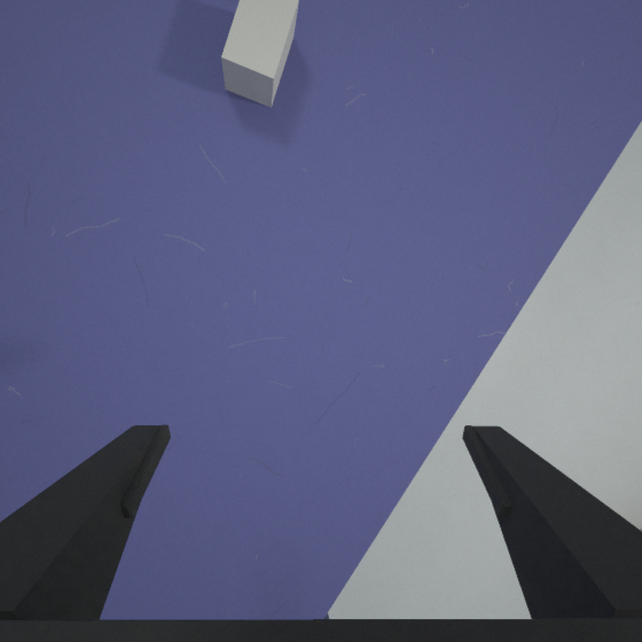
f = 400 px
Which is farther out, the block @ x=258, y=47 or the spot at pixel x=500, y=7? Tell me briefly.
=> The more distant is the spot at pixel x=500, y=7.
how far away is the block @ x=258, y=47 from the spot at pixel x=108, y=61
(Unit: centimeters) Roughly is fine. Tell me briefly.
=> Estimated: 8 centimeters.
From the camera, how far is the spot at pixel x=391, y=586? (Unit: centimeters) Roughly is fine. Tell me briefly.
=> 115 centimeters or so.
Estimate the camera's range to the spot at pixel x=108, y=61. (Unit: centimeters) Roughly is fine. Tell me briefly.
=> 20 centimeters, roughly.
I need to know: is the spot at pixel x=599, y=289 nearer the camera than the spot at pixel x=51, y=327 is? Answer yes or no.
=> no
how far is it the spot at pixel x=599, y=289 to the spot at pixel x=391, y=586
(Unit: centimeters) Roughly is fine. Tell me briefly.
=> Straight line: 108 centimeters.
How far is the spot at pixel x=197, y=232 from where the picture was taken? (Unit: centimeters) Roughly is fine. Tell me briefly.
=> It's about 21 centimeters away.
